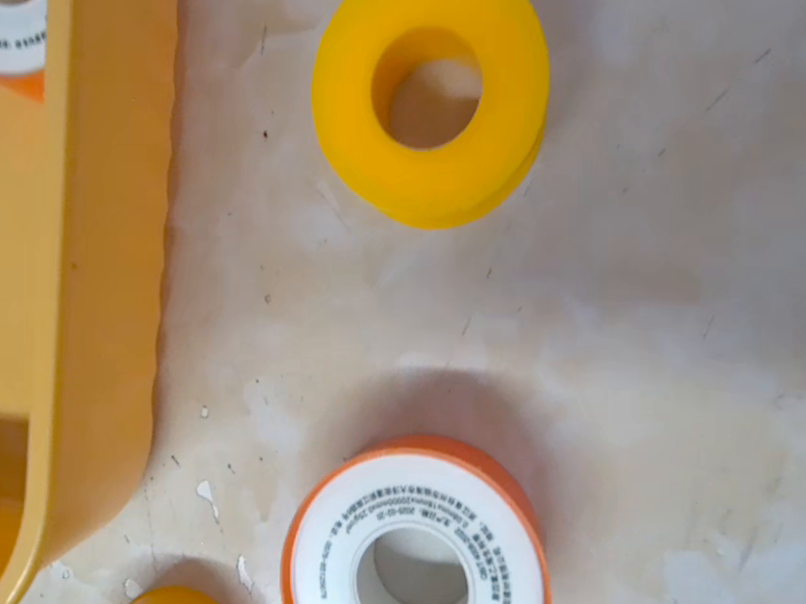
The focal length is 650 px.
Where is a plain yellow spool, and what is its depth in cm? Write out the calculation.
Pixel: (434, 7)
Edge pixels: (314, 74), (546, 103)
Span in the image = √((546 - 314)² + (103 - 74)²) = 234 px
Actual span ≈ 5.8 cm
Depth = focal length · actual span / span in the image = 650 · 5.8 / 234 = 16.1 cm
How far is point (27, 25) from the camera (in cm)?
18.5
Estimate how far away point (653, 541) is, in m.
0.180
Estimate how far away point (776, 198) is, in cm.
16.5
